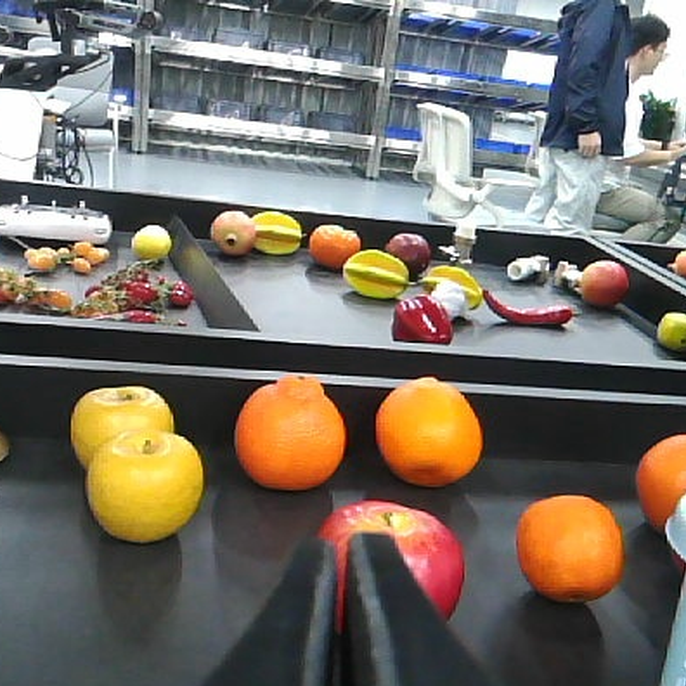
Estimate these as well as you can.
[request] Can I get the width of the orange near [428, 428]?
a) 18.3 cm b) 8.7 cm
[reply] b
